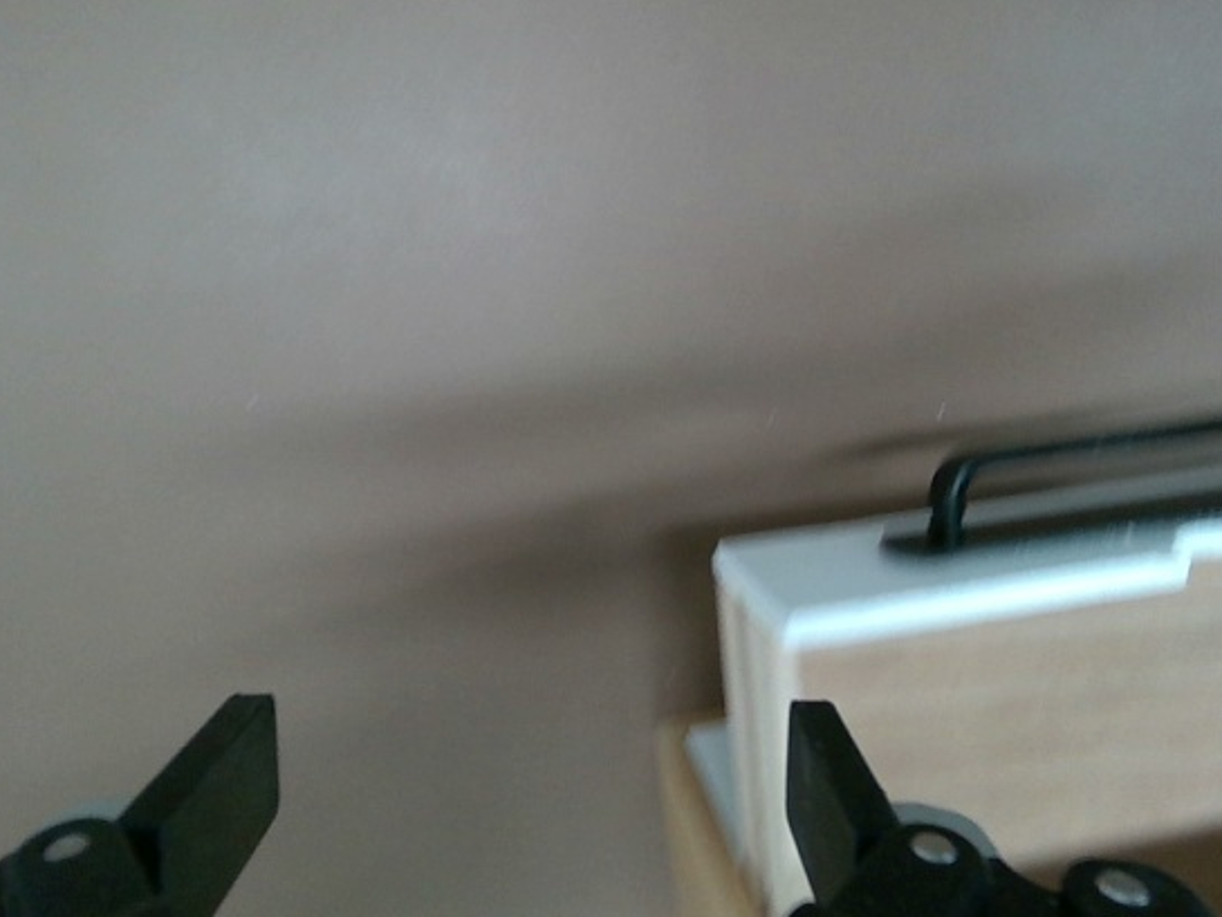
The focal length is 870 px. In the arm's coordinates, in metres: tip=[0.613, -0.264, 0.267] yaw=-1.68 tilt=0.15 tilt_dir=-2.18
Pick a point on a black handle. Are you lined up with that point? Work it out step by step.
Black handle: at (958, 469)
Where the gripper would land: (494, 426)
Offset right in the image ≈ 0.169 m
Offset up in the image ≈ 0.003 m
Image right, in the arm's axes = (cos(yaw), sin(yaw)) = (cos(-1.68), sin(-1.68)) = (-0.109, -0.994)
Image up, in the arm's axes = (-sin(yaw), cos(yaw)) = (0.994, -0.109)
Move = offset right × image right + offset up × image up = 0.169 × (-0.109, -0.994) + 0.003 × (0.994, -0.109) = (-0.015, -0.168) m
Target = tip + move = (0.613, -0.264) + (-0.015, -0.168) = (0.598, -0.432) m
Distance to move = √((-0.015)² + (-0.168)²) = 0.169 m
Lined up (within 0.02 m)? 0.169 ≥ 0.02, so no
